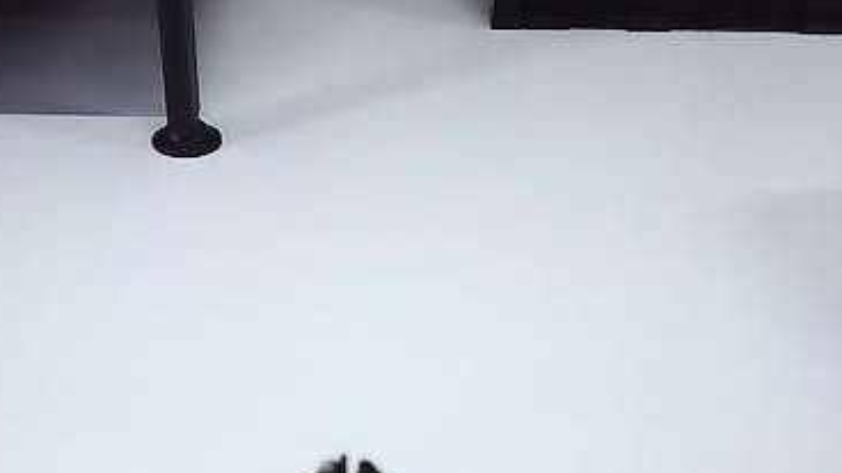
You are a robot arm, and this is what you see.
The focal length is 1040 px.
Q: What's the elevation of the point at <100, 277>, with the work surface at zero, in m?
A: 0.000
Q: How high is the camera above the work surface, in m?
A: 0.205
